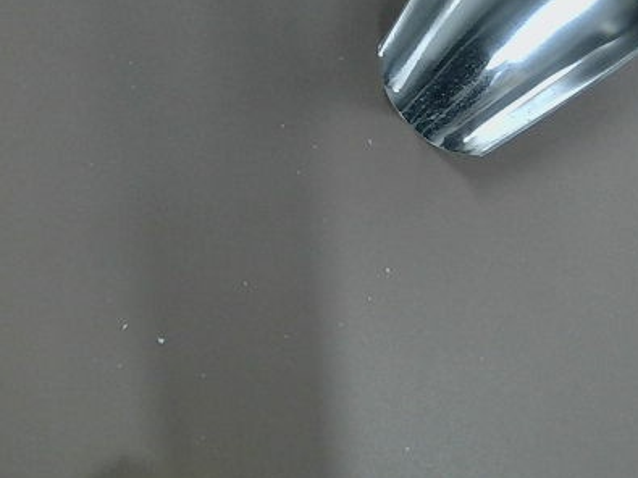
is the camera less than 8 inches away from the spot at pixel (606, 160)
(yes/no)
no
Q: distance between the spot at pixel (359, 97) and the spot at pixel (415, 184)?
2.0 inches
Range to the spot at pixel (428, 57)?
13.1 inches
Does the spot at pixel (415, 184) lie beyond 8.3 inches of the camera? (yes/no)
yes
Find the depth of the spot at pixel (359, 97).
14.0 inches
